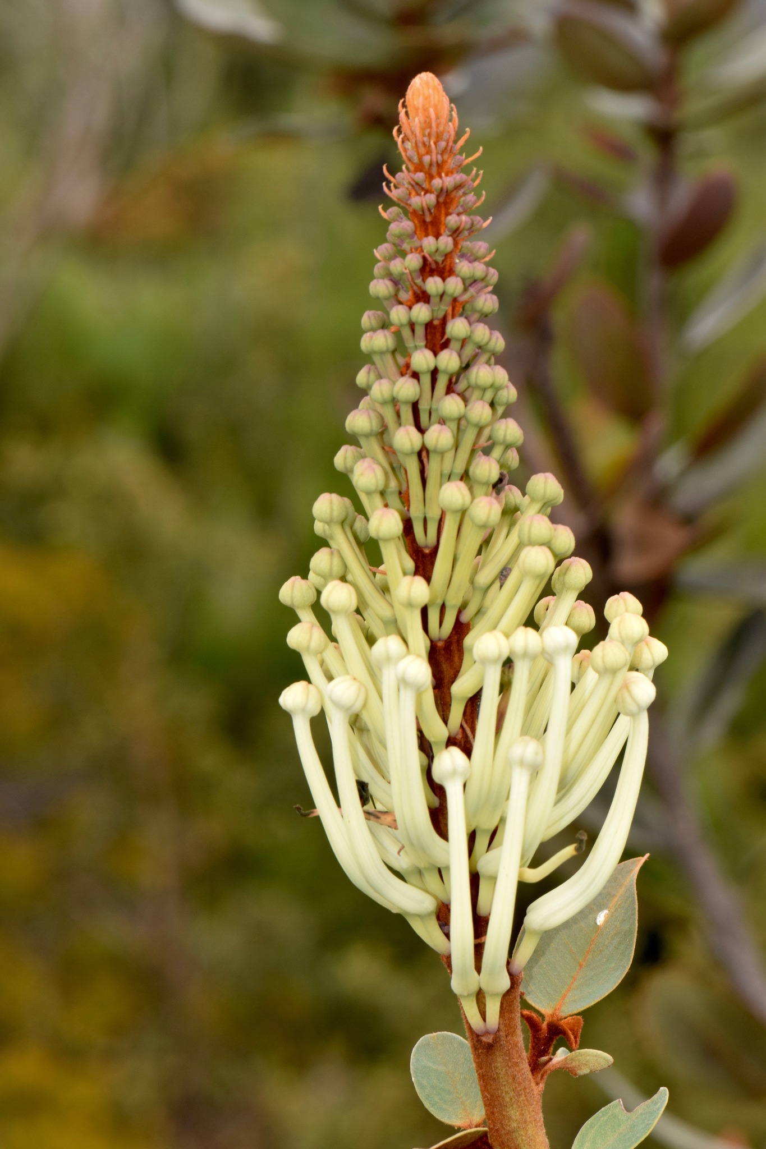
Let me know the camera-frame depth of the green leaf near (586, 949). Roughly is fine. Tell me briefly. Estimated at 21cm.
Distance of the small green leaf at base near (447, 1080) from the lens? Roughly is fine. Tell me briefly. Somewhere near 21cm.
